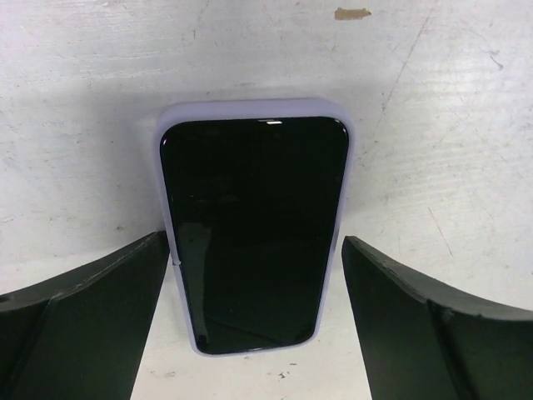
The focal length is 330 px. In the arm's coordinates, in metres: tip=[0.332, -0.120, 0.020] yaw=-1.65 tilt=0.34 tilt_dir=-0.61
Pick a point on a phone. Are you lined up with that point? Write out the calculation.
Phone: at (252, 171)
Going straight down, the gripper lands at: (253, 241)
Gap right in the image ~ 0.000 m
Gap up in the image ~ 0.037 m
Image right, in the arm's axes = (cos(yaw), sin(yaw)) = (cos(-1.65), sin(-1.65)) = (-0.079, -0.997)
Image up, in the arm's axes = (-sin(yaw), cos(yaw)) = (0.997, -0.079)
Move = gap right * image right + gap up * image up = 0.000 * (-0.079, -0.997) + 0.037 * (0.997, -0.079) = (0.037, -0.003) m
Goal = tip + move = (0.332, -0.120) + (0.037, -0.003) = (0.369, -0.123) m
Distance to move = sqrt(0.037**2 + (-0.003)**2) = 0.037 m
Lined up (within 0.02 m)? 0.037 >= 0.02, so no
